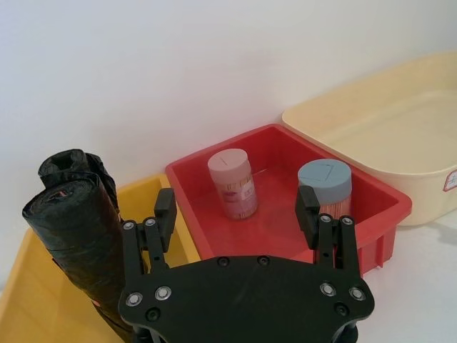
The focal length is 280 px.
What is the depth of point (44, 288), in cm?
30.8
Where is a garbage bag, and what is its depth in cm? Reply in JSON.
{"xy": [73, 216], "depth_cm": 17.4}
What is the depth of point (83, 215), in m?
0.178
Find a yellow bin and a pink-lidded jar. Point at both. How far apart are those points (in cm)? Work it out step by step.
Yellow bin: pixel (43, 309), depth: about 29.1 cm
Pink-lidded jar: pixel (229, 166), depth: about 33.5 cm
Difference in the image plane: about 24.6 cm
Depth difference = 33.5 - 29.1 = 4.4 cm
Straight-line distance = sqrt(difference in the image plane^2 + depth difference^2) = sqrt(24.6^2 + 4.4^2) = 25.0 cm
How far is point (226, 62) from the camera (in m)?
0.379
